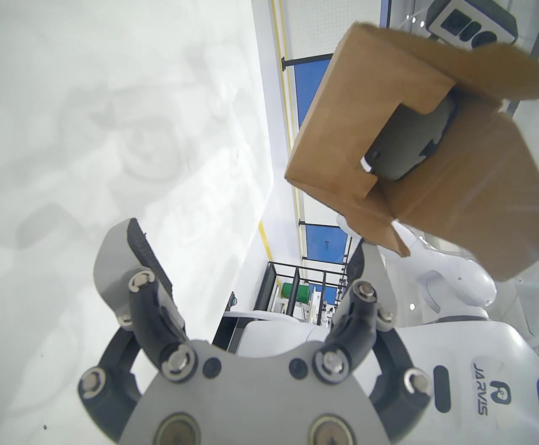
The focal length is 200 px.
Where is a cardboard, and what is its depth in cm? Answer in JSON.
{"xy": [474, 195], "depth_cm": 8.8}
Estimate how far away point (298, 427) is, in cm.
4.5
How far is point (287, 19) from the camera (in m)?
2.093
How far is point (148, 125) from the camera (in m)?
0.204
